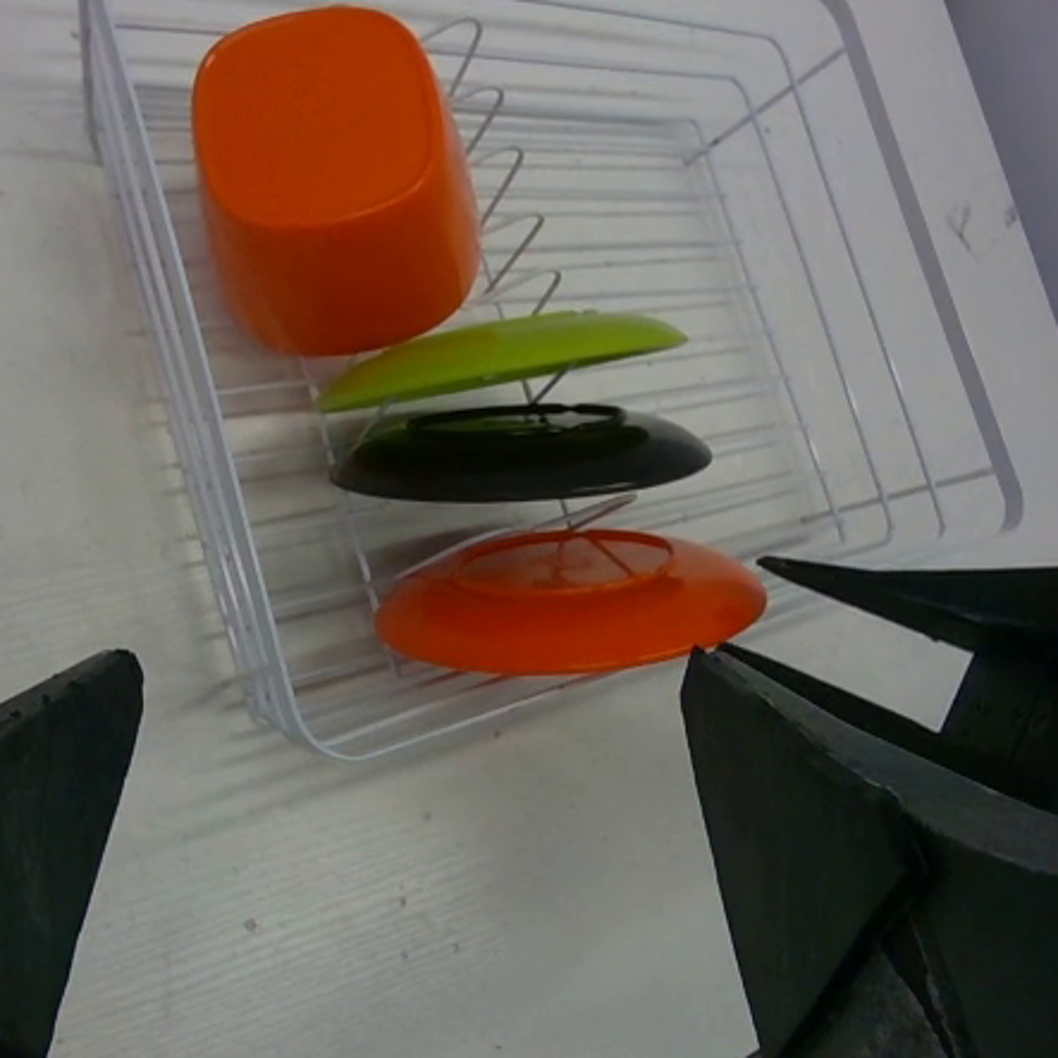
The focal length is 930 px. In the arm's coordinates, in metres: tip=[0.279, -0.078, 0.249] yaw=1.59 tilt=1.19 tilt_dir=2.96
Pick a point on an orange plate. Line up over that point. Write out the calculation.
Orange plate: pixel (550, 600)
Going straight down, the gripper lands at: (136, 787)
Gap right in the picture ≈ 0.114 m
Gap up in the picture ≈ 0.062 m
Picture right, in the arm's axes = (cos(yaw), sin(yaw)) = (cos(1.59), sin(1.59)) = (-0.019, 1.000)
Picture up, in the arm's axes = (-sin(yaw), cos(yaw)) = (-1.000, -0.019)
Move = gap right × picture right + gap up × picture up = 0.114 × (-0.019, 1.000) + 0.062 × (-1.000, -0.019) = (-0.064, 0.113) m
New position = tip + move = (0.279, -0.078) + (-0.064, 0.113) = (0.215, 0.035) m
Length of the move = √((-0.064)² + 0.113²) = 0.130 m
Lined up before the move (within 0.02 m)? 0.130 ≥ 0.02, so no
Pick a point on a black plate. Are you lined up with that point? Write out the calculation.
Black plate: pixel (519, 452)
Going straight down, the gripper lands at: (136, 787)
Gap right in the picture ≈ 0.098 m
Gap up in the picture ≈ 0.111 m
Picture right, in the arm's axes = (cos(yaw), sin(yaw)) = (cos(1.59), sin(1.59)) = (-0.019, 1.000)
Picture up, in the arm's axes = (-sin(yaw), cos(yaw)) = (-1.000, -0.019)
Move = gap right × picture right + gap up × picture up = 0.098 × (-0.019, 1.000) + 0.111 × (-1.000, -0.019) = (-0.113, 0.096) m
New position = tip + move = (0.279, -0.078) + (-0.113, 0.096) = (0.166, 0.018) m
Length of the move = √((-0.113)² + 0.096²) = 0.148 m
Lined up (within 0.02 m)? 0.148 ≥ 0.02, so no
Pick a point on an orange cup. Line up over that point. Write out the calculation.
Orange cup: pixel (333, 177)
Going straight down, the gripper lands at: (136, 787)
Gap right in the picture ≈ 0.023 m
Gap up in the picture ≈ 0.195 m
Picture right, in the arm's axes = (cos(yaw), sin(yaw)) = (cos(1.59), sin(1.59)) = (-0.019, 1.000)
Picture up, in the arm's axes = (-sin(yaw), cos(yaw)) = (-1.000, -0.019)
Move = gap right × picture right + gap up × picture up = 0.023 × (-0.019, 1.000) + 0.195 × (-1.000, -0.019) = (-0.195, 0.019) m
New position = tip + move = (0.279, -0.078) + (-0.195, 0.019) = (0.084, -0.059) m
Length of the move = √((-0.195)² + 0.019²) = 0.196 m
Lined up before the move (within 0.02 m)? 0.196 ≥ 0.02, so no
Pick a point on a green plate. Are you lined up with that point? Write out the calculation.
Green plate: pixel (529, 345)
Going straight down, the gripper lands at: (136, 787)
Gap right in the picture ≈ 0.092 m
Gap up in the picture ≈ 0.143 m
Picture right, in the arm's axes = (cos(yaw), sin(yaw)) = (cos(1.59), sin(1.59)) = (-0.019, 1.000)
Picture up, in the arm's axes = (-sin(yaw), cos(yaw)) = (-1.000, -0.019)
Move = gap right × picture right + gap up × picture up = 0.092 × (-0.019, 1.000) + 0.143 × (-1.000, -0.019) = (-0.145, 0.089) m
New position = tip + move = (0.279, -0.078) + (-0.145, 0.089) = (0.134, 0.011) m
Length of the move = √((-0.145)² + 0.089²) = 0.170 m
Lined up (within 0.02 m)? 0.170 ≥ 0.02, so no
